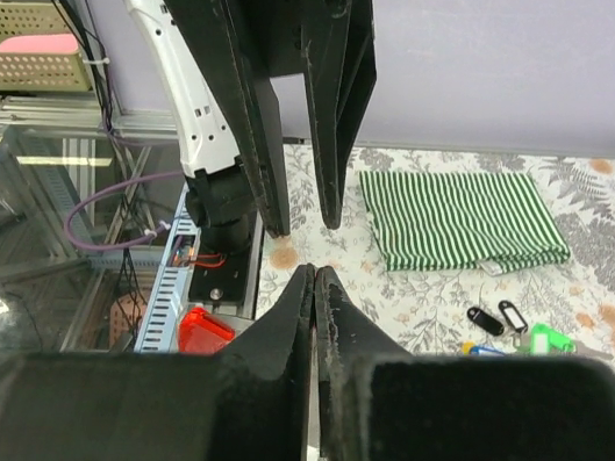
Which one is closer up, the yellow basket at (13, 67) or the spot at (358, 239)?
The spot at (358, 239).
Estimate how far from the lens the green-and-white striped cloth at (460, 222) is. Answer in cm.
66 cm.
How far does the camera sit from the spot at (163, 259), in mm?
615 mm.
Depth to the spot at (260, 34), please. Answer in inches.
7 in.
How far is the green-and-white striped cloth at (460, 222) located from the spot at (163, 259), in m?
0.42 m.
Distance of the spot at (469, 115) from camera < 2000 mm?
Yes.
